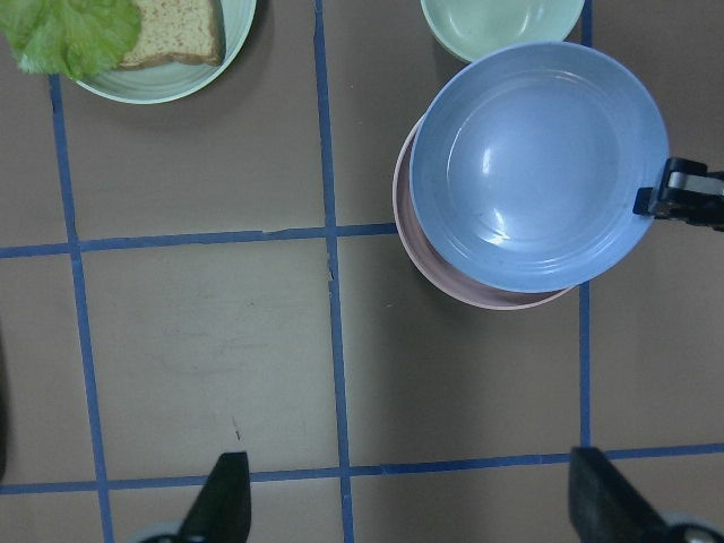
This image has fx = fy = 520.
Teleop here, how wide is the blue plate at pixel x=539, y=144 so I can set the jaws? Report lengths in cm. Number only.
17.6
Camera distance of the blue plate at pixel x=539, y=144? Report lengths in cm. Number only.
42.4
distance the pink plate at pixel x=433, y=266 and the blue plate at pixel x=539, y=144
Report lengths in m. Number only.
0.138
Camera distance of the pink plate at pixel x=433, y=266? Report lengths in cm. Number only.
48.2
